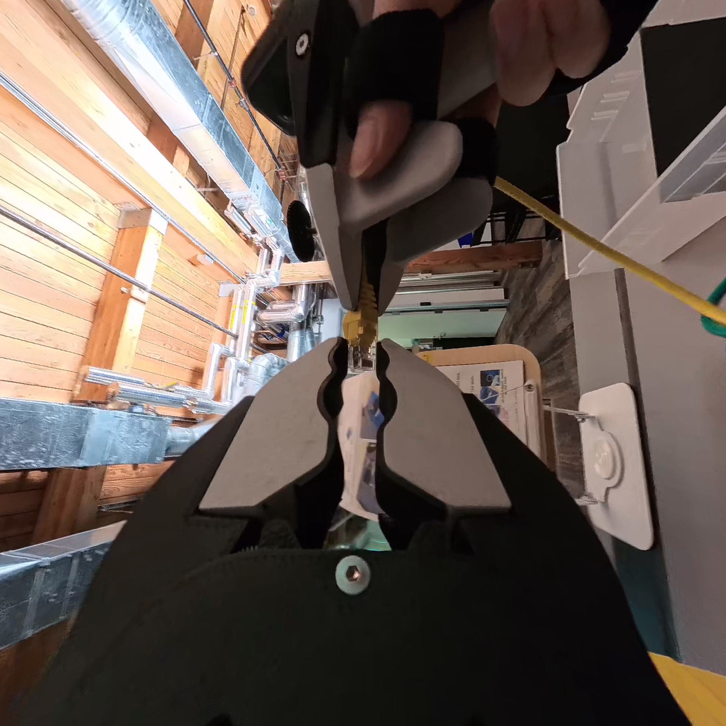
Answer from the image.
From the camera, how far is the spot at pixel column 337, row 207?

around 11.6 cm

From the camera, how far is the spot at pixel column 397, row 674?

around 4.0 cm

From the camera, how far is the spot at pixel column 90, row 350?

around 220.3 cm

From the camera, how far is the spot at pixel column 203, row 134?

around 225.7 cm

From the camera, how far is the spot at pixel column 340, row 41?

around 10.8 cm

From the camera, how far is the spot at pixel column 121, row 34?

around 166.8 cm

